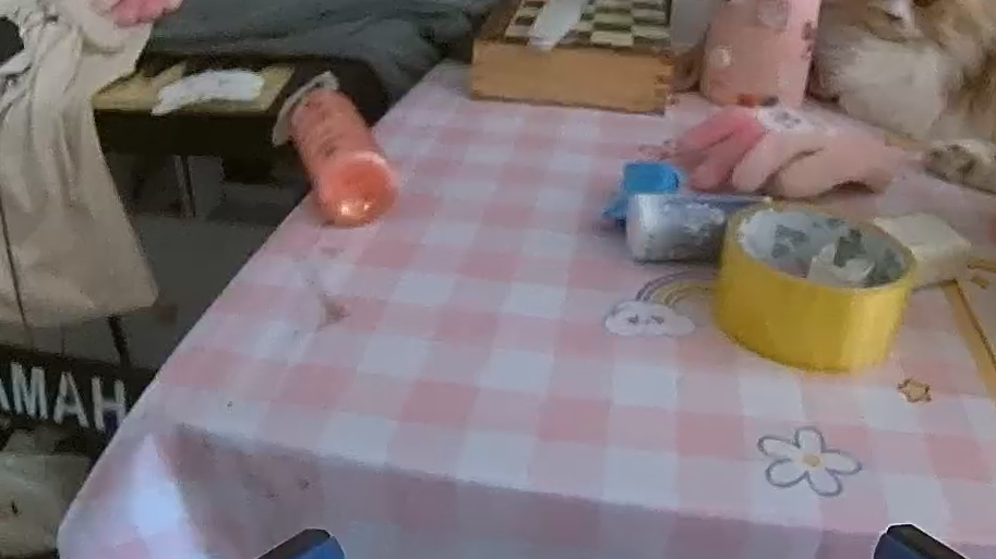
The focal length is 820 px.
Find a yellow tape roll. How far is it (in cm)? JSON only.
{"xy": [812, 295], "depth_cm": 33.2}
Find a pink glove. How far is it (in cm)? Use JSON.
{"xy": [790, 158], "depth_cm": 46.5}
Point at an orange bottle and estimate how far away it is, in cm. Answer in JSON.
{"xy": [339, 153], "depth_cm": 39.1}
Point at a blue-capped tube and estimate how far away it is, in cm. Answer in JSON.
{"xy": [683, 223], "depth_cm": 39.2}
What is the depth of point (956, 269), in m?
0.42
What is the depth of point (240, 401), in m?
0.30
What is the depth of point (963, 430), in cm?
32.5
